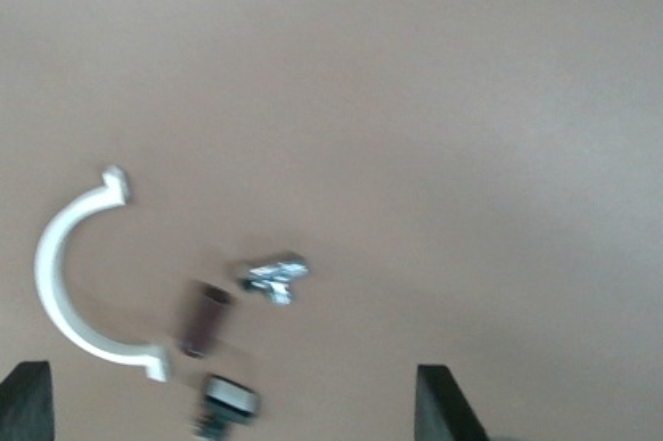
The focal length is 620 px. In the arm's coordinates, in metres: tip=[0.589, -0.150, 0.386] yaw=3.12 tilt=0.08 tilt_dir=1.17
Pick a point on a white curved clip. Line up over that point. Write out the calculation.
White curved clip: pixel (113, 195)
Where the gripper would land: (274, 165)
Error right in the picture: about -0.143 m
Error up in the picture: about -0.023 m
Picture right, in the arm's axes = (cos(yaw), sin(yaw)) = (cos(3.12), sin(3.12)) = (-1.000, 0.022)
Picture up, in the arm's axes = (-sin(yaw), cos(yaw)) = (-0.022, -1.000)
Move = error right * picture right + error up * picture up = -0.143 * (-1.000, 0.022) + (-0.023) * (-0.022, -1.000) = (0.144, 0.020) m
New position = tip + move = (0.589, -0.150) + (0.144, 0.020) = (0.733, -0.130) m
Distance to move = sqrt(0.144^2 + 0.020^2) = 0.145 m
Already lined up (within 0.02 m)? 0.145 >= 0.02, so no
